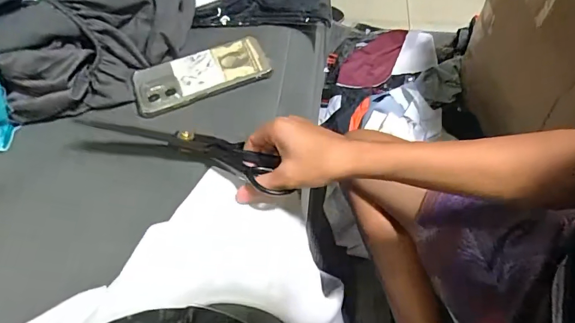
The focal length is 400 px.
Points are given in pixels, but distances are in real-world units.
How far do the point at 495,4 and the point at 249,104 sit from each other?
587 millimetres

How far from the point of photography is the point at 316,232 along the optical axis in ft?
2.615

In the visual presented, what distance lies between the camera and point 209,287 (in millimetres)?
367

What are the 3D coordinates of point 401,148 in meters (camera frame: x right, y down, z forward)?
(0.109, -0.012, 0.366)

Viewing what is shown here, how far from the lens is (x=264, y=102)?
516 mm

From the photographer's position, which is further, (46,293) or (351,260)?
(351,260)

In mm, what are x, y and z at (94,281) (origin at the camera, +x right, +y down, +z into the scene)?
(-166, 104, 377)

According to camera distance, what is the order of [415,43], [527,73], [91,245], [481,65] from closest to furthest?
[91,245] < [527,73] < [481,65] < [415,43]

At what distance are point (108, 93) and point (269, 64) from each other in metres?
0.197

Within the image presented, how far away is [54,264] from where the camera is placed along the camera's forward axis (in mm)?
390

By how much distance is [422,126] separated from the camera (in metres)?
0.889

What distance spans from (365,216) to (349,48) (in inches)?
23.51

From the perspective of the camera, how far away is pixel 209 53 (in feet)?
1.734

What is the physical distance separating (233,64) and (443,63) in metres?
0.674

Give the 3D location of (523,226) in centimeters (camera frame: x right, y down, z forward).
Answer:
(27.8, 7.7, 44.5)

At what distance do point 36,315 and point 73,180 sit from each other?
134 millimetres

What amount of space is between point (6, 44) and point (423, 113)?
2.503 feet

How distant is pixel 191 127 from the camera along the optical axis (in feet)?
1.649

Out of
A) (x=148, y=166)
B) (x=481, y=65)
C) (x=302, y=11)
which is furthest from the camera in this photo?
(x=481, y=65)

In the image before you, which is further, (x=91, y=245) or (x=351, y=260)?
(x=351, y=260)

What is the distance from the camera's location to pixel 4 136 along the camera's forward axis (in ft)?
1.610

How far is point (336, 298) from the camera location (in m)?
0.665

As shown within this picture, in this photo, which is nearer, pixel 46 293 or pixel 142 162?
pixel 46 293
